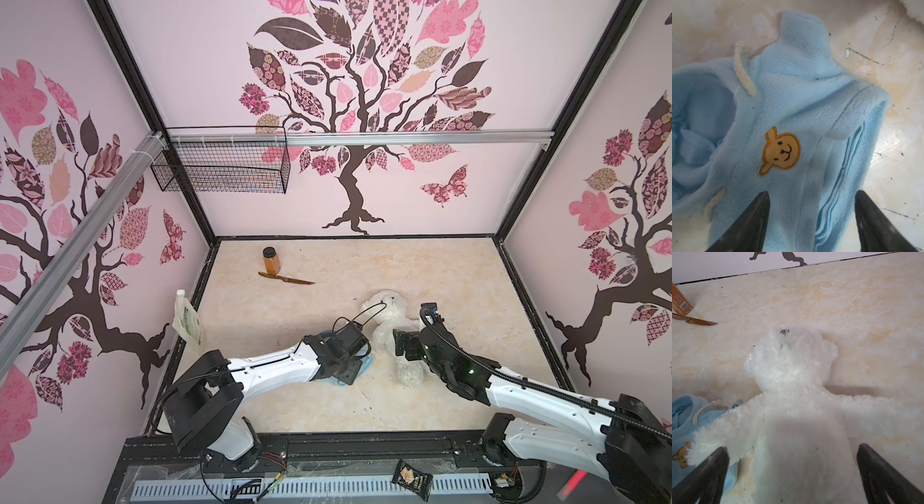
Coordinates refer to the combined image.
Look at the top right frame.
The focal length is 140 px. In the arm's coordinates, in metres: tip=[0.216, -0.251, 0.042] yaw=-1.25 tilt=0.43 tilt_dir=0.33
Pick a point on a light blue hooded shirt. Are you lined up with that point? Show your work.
Light blue hooded shirt: at (792, 98)
Where the gripper would land: (809, 185)
Offset right in the image ≈ -0.012 m
Offset up in the image ≈ 0.065 m
Image right, in the arm's axes = (cos(yaw), sin(yaw)) = (cos(-1.25), sin(-1.25)) = (0.315, -0.949)
Image up, in the arm's axes = (-sin(yaw), cos(yaw)) = (0.949, 0.315)
Move = offset right × image right + offset up × image up = -0.012 × (0.315, -0.949) + 0.065 × (0.949, 0.315) = (0.058, 0.032) m
New position = tip + move = (0.216, -0.251) + (0.058, 0.032) = (0.274, -0.219) m
Distance to move = √(0.058² + 0.032²) = 0.066 m
Lined up (within 0.02 m)? 0.066 ≥ 0.02, so no
